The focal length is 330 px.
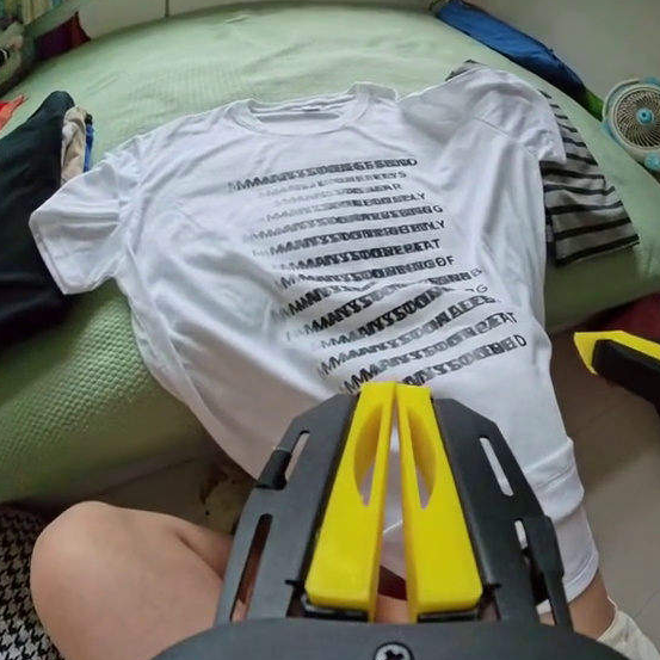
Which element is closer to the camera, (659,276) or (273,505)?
(273,505)

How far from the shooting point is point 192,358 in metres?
0.30

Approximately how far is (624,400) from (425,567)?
3.875ft

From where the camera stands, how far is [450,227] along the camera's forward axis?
14.52 inches

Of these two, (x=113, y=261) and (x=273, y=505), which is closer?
(x=273, y=505)

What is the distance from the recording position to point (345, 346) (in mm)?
296

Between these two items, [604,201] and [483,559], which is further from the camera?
[604,201]

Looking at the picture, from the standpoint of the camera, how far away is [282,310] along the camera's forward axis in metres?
0.32

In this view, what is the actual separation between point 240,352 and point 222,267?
0.303 ft

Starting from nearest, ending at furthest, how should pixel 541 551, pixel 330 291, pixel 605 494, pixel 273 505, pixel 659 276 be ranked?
1. pixel 541 551
2. pixel 273 505
3. pixel 330 291
4. pixel 659 276
5. pixel 605 494

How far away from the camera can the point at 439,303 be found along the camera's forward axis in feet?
1.00

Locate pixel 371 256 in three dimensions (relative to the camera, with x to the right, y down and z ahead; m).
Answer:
(0.041, -0.077, 0.349)

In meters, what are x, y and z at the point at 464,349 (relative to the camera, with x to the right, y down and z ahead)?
(0.112, 0.013, 0.268)

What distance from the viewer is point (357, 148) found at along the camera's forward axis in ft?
1.43

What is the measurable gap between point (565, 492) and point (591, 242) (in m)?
0.38

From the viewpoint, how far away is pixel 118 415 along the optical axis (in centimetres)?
29.2

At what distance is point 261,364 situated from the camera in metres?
0.30

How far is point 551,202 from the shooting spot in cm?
36.6

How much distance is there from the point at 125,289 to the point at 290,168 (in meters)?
0.24

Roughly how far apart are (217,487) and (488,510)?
2.040ft

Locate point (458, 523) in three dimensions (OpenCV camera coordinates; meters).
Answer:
(0.029, 0.044, 0.064)

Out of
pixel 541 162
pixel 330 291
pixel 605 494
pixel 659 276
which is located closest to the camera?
pixel 330 291

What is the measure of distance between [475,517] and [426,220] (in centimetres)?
36.0
